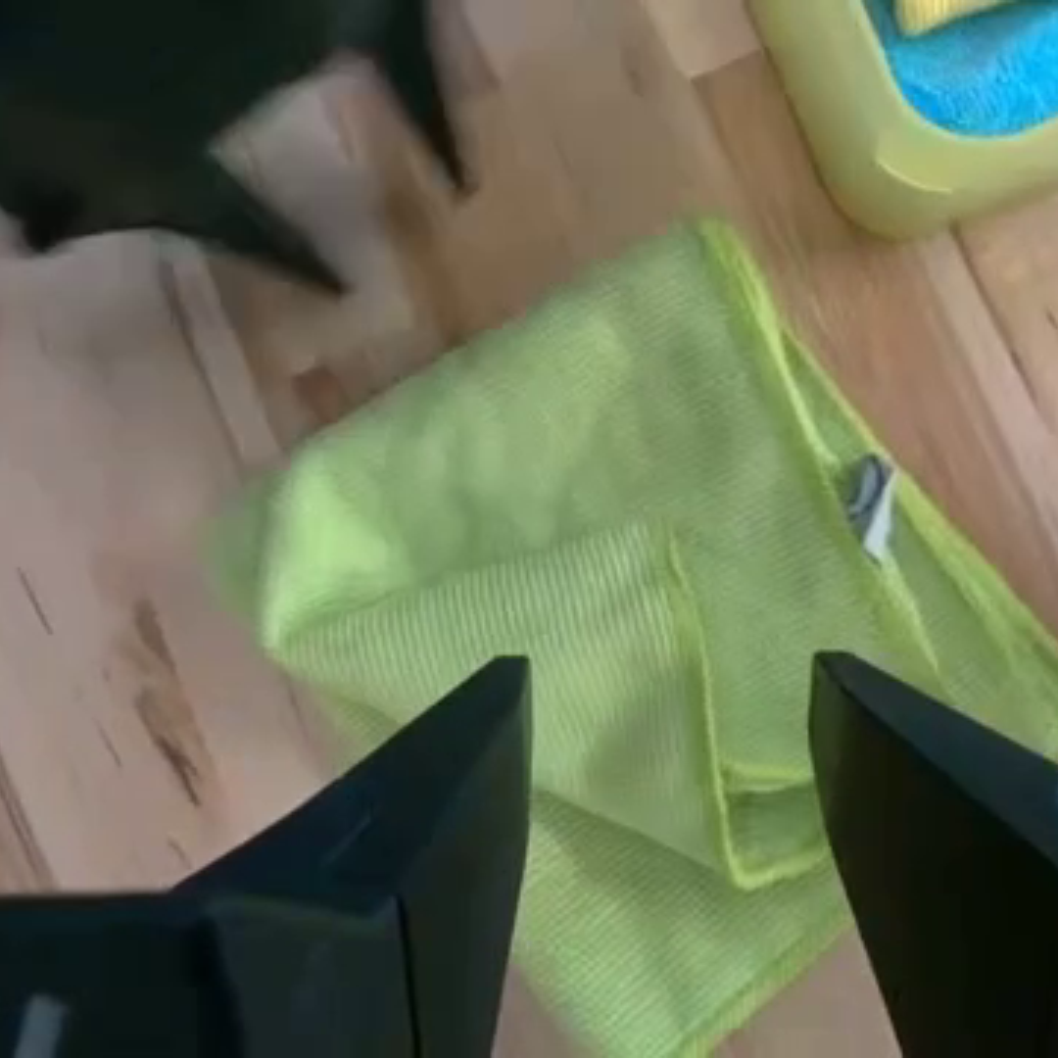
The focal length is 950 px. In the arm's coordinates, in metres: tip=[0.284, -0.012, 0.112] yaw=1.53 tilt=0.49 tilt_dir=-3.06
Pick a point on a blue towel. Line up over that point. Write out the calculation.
Blue towel: at (1021, 63)
Spot straight below the gripper: (662, 672)
Gap right in the image ≈ 0.081 m
Gap up in the image ≈ 0.138 m
Image right, in the arm's axes = (cos(yaw), sin(yaw)) = (cos(1.53), sin(1.53)) = (0.041, 0.999)
Image up, in the arm's axes = (-sin(yaw), cos(yaw)) = (-0.999, 0.041)
Move = gap right × image right + gap up × image up = 0.081 × (0.041, 0.999) + 0.138 × (-0.999, 0.041) = (-0.135, 0.087) m
Goal = tip + move = (0.284, -0.012) + (-0.135, 0.087) = (0.149, 0.075) m
Length of the move = √((-0.135)² + 0.087²) = 0.161 m
Lined up already (within 0.02 m)? 0.161 ≥ 0.02, so no
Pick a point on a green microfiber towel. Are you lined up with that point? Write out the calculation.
Green microfiber towel: at (568, 509)
Spot straight below the gripper: (662, 672)
Gap right in the image ≈ -0.023 m
Gap up in the image ≈ 0.039 m
Image right, in the arm's axes = (cos(yaw), sin(yaw)) = (cos(1.53), sin(1.53)) = (0.041, 0.999)
Image up, in the arm's axes = (-sin(yaw), cos(yaw)) = (-0.999, 0.041)
Move = gap right × image right + gap up × image up = -0.023 × (0.041, 0.999) + 0.039 × (-0.999, 0.041) = (-0.040, -0.021) m
Goal = tip + move = (0.284, -0.012) + (-0.040, -0.021) = (0.244, -0.033) m
Length of the move = √((-0.040)² + (-0.021)²) = 0.045 m
Lined up (within 0.02 m)? 0.045 ≥ 0.02, so no
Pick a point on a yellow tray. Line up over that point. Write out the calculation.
Yellow tray: at (915, 174)
Spot straight below the gripper: (662, 672)
Gap right in the image ≈ 0.049 m
Gap up in the image ≈ 0.099 m
Image right, in the arm's axes = (cos(yaw), sin(yaw)) = (cos(1.53), sin(1.53)) = (0.041, 0.999)
Image up, in the arm's axes = (-sin(yaw), cos(yaw)) = (-0.999, 0.041)
Move = gap right × image right + gap up × image up = 0.049 × (0.041, 0.999) + 0.099 × (-0.999, 0.041) = (-0.097, 0.053) m
Goal = tip + move = (0.284, -0.012) + (-0.097, 0.053) = (0.187, 0.041) m
Length of the move = √((-0.097)² + 0.053²) = 0.111 m
Lined up already (within 0.02 m)? 0.111 ≥ 0.02, so no
